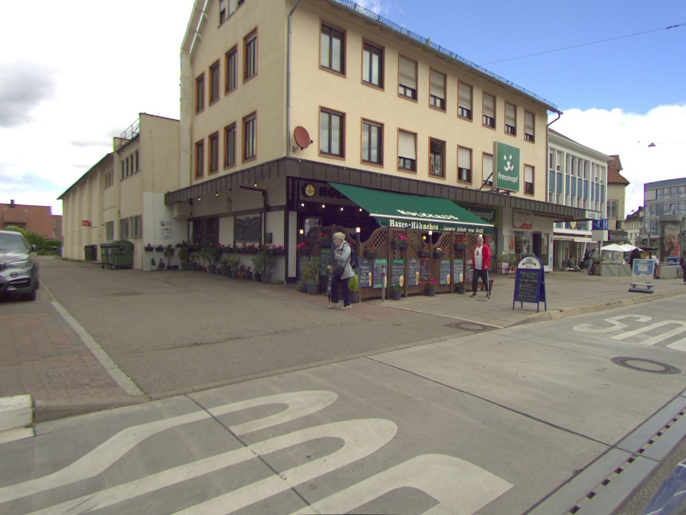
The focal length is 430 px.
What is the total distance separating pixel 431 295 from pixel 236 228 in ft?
27.7

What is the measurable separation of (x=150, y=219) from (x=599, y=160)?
3638cm

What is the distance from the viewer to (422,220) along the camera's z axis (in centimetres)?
1242

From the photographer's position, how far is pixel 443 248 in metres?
12.8

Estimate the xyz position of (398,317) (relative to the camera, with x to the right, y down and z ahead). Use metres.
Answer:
(1.12, 1.17, 8.58)

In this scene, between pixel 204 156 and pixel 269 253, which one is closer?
pixel 269 253

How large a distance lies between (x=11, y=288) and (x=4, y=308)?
3.64 feet

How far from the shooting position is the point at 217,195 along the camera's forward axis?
18.5 metres

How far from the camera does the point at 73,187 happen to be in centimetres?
3917

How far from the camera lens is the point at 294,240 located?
14.1 metres

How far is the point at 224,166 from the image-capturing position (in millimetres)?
18028

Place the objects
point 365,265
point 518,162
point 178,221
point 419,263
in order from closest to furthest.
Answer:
point 365,265
point 419,263
point 518,162
point 178,221

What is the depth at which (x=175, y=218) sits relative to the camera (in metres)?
21.1

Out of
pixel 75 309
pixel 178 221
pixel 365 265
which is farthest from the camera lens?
pixel 178 221

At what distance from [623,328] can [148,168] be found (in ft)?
64.7

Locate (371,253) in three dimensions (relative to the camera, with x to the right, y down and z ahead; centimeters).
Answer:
(71, -10, 1085)

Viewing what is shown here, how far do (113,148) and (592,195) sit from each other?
3648 cm

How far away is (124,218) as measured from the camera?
77.8ft

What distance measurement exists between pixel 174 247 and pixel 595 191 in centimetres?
3470

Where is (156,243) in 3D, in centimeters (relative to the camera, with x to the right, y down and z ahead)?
(-891, -62, 2053)

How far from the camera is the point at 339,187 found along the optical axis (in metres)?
12.4

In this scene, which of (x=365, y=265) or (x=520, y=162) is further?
(x=520, y=162)

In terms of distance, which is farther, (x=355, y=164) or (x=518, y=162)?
(x=518, y=162)
